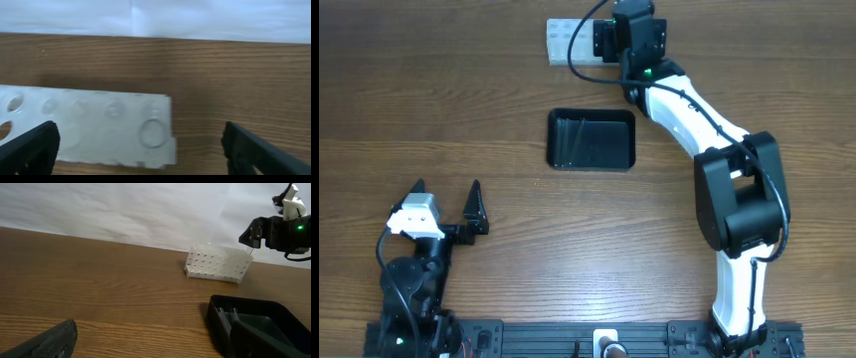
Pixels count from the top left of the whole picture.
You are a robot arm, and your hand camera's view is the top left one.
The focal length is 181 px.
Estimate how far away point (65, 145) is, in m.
0.142
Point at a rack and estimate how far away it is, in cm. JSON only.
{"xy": [69, 125], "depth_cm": 14.7}
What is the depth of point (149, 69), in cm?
27.9
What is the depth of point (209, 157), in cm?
21.5
